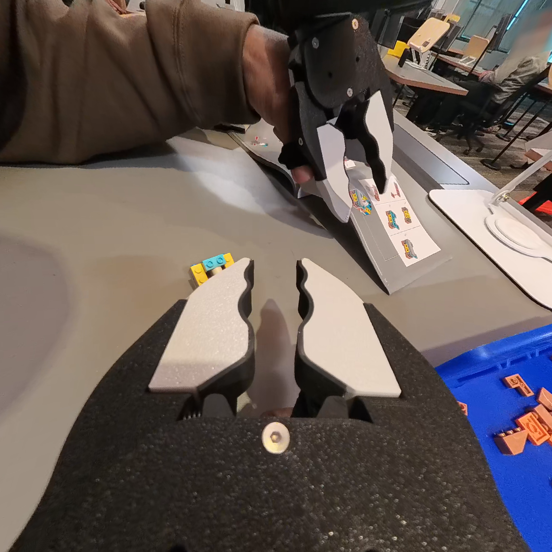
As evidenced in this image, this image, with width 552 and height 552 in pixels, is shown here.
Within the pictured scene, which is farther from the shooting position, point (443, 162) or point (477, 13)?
point (477, 13)

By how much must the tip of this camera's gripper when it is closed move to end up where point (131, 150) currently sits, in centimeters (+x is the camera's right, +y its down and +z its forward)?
(-18.5, -15.3, 15.3)

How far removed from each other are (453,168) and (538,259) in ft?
0.81

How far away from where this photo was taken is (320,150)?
19.4cm

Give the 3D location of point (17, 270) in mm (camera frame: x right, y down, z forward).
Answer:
(-197, -4, 176)

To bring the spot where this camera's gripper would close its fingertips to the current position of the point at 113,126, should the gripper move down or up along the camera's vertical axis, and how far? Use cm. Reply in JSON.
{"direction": "up", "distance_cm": 14.5}

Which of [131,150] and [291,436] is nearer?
[291,436]

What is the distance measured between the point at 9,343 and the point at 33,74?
0.745 feet

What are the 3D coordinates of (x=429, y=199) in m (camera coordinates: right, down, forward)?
(0.244, -0.123, 0.370)

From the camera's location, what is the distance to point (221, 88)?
0.713 ft

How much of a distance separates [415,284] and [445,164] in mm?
380

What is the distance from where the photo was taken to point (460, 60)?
137.47 inches

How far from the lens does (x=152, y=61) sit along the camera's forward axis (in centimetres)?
20.9

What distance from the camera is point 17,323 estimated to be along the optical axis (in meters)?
0.15

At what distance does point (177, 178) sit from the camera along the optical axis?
0.28 meters

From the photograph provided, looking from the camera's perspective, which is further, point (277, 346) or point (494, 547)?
point (277, 346)

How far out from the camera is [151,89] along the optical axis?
8.68 inches

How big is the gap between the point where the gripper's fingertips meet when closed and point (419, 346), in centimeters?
15.5

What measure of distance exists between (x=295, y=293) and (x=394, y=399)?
0.15 meters

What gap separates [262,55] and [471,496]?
0.28 m

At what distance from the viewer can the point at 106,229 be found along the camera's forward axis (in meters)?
0.21

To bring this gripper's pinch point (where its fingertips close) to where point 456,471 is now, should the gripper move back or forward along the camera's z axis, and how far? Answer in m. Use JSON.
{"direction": "back", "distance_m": 0.095}

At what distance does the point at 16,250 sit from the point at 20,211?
0.164 feet

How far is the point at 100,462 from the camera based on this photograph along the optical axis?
4.9cm

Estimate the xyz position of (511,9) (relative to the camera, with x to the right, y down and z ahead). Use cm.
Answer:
(404.1, -456.8, 397.2)

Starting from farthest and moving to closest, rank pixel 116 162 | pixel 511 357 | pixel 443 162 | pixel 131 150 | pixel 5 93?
pixel 443 162 → pixel 131 150 → pixel 116 162 → pixel 5 93 → pixel 511 357

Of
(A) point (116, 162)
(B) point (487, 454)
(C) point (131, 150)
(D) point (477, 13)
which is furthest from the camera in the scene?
(D) point (477, 13)
